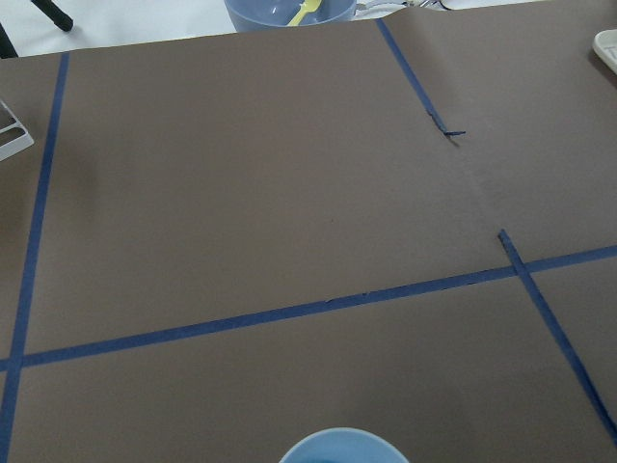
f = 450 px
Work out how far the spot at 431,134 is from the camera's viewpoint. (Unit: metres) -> ~0.465 metres
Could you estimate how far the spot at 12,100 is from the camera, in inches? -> ~19.2 inches
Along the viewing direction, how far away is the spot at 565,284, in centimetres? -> ~36.7 centimetres
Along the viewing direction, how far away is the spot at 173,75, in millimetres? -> ~516 millimetres
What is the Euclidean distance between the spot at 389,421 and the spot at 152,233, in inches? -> ~9.6 inches
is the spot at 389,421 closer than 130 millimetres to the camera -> No
